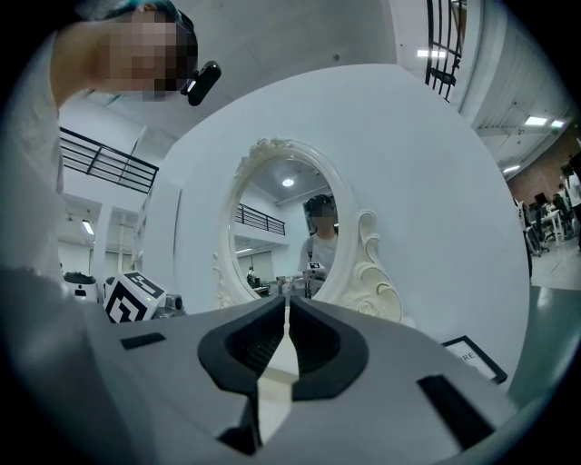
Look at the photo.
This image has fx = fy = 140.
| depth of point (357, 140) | 15.4 inches |
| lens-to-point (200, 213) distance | 30.5 inches |
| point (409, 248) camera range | 11.2 inches |
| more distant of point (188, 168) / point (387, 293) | point (188, 168) |
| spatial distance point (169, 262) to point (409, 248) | 54.0 inches |
